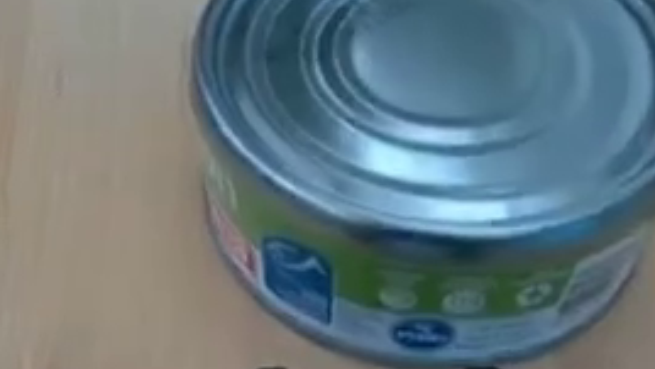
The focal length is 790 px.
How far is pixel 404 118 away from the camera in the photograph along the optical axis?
120 millimetres

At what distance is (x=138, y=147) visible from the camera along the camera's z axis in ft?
0.553

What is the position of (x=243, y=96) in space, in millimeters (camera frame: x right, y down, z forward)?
(-13, -13, 123)

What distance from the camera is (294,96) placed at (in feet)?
0.404

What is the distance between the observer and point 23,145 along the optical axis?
0.552 ft

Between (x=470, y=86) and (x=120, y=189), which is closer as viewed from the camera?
(x=470, y=86)

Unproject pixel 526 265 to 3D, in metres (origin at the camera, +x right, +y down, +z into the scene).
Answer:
(0.027, 0.011, 0.112)

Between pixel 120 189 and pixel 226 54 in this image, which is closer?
pixel 226 54

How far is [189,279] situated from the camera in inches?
5.80

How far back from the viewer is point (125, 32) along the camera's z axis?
0.630 ft

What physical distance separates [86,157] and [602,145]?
102mm

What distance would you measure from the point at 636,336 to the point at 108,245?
3.87 inches

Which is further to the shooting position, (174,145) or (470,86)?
(174,145)

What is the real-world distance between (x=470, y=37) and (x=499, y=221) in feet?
0.114

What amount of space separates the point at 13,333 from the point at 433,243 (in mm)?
78

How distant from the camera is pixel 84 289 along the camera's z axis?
0.145 meters

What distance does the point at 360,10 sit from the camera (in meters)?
0.134

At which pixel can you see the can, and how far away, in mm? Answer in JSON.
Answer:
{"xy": [450, 120], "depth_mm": 120}
